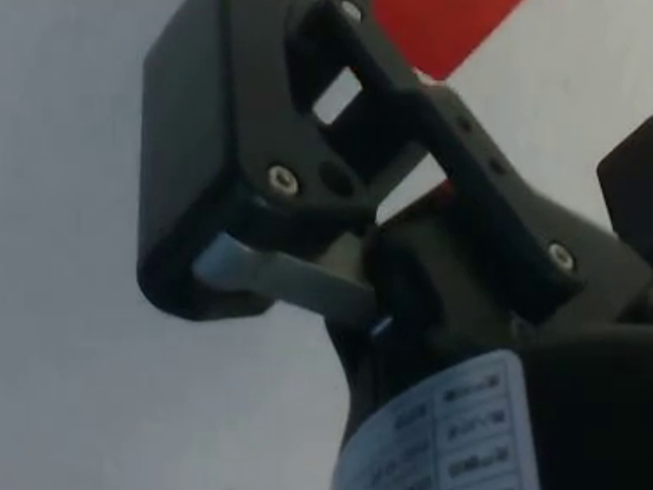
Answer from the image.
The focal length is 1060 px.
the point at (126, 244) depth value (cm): 48.0
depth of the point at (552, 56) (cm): 42.5
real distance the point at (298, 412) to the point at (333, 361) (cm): 4.1
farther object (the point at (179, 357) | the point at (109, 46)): point at (179, 357)
